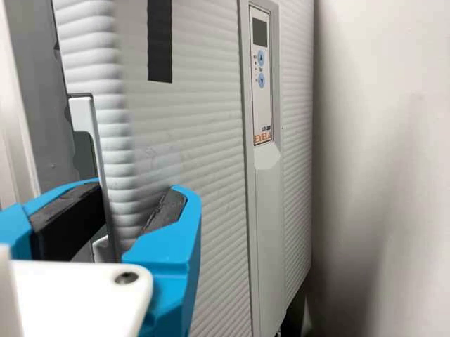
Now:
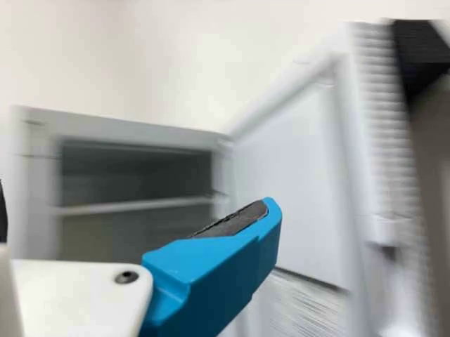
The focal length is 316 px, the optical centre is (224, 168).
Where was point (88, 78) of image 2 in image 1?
out of view
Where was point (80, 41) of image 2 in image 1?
out of view
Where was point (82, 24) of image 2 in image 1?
out of view
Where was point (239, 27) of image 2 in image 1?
out of view
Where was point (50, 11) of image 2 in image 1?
out of view
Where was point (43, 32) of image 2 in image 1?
out of view
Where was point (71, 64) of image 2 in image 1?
out of view
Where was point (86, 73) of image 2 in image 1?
out of view
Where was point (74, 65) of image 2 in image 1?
out of view
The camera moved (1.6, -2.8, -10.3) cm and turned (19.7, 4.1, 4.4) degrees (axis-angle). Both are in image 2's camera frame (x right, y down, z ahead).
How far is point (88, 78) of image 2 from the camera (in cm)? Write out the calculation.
In image 1: out of view, so can't triangulate
Depth ≈ 64.0 cm
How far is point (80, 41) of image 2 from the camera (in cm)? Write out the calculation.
In image 1: out of view, so can't triangulate
Depth ≈ 64.4 cm
